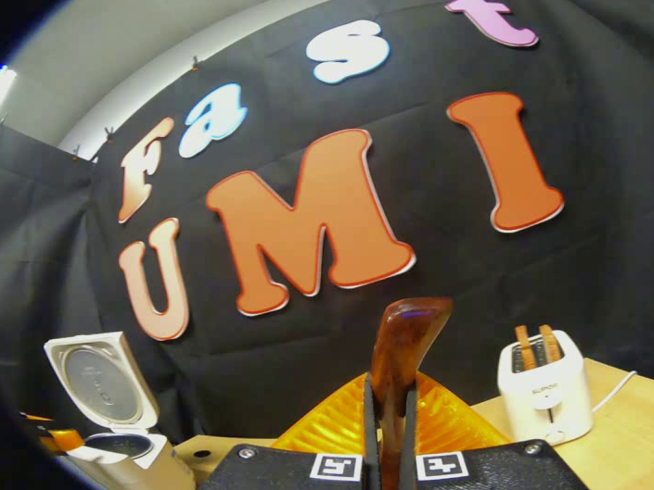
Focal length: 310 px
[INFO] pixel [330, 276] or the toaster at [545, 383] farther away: pixel [330, 276]
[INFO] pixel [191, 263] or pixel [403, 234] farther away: pixel [191, 263]
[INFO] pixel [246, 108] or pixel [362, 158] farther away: pixel [246, 108]
